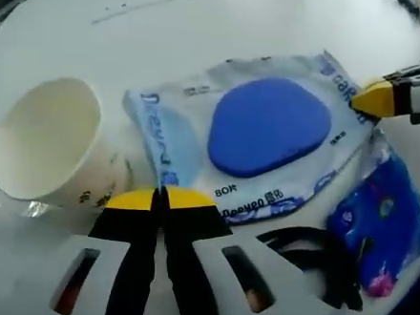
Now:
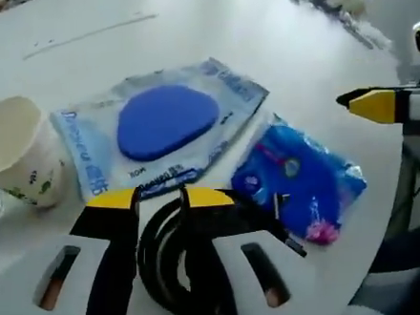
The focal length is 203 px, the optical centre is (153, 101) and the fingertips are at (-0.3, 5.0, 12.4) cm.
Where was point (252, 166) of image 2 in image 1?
[352, 201]
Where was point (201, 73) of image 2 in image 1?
[316, 69]
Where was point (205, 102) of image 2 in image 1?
[318, 111]
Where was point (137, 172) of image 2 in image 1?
[226, 190]
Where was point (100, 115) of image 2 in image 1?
[190, 105]
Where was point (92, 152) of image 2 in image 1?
[173, 154]
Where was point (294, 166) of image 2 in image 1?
[388, 207]
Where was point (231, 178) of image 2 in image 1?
[330, 213]
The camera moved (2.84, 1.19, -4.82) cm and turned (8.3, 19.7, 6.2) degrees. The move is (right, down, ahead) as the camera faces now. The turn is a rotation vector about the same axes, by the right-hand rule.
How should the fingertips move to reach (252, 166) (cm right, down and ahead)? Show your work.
In image 1: (352, 201)
Lens distortion: too large to triangulate
Depth ~ 15.5 cm
Right of the camera ~ 8.7 cm
Down from the camera ~ 5.7 cm
From the fingertips = (right, down, depth) - fingertips = (8.7, 5.7, 15.5) - (-0.3, 5.0, 12.4) = (9.0, 0.7, 3.1) cm
Between the fingers? no
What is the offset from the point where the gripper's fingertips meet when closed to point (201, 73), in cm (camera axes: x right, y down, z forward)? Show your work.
In image 1: (316, 69)
Lens distortion: too large to triangulate
Depth ~ 25.3 cm
Right of the camera ~ 6.2 cm
Down from the camera ~ -3.7 cm
From the fingertips = (right, down, depth) - fingertips = (6.2, -3.7, 25.3) - (-0.3, 5.0, 12.4) = (6.5, -8.7, 12.9) cm
Between the fingers? no
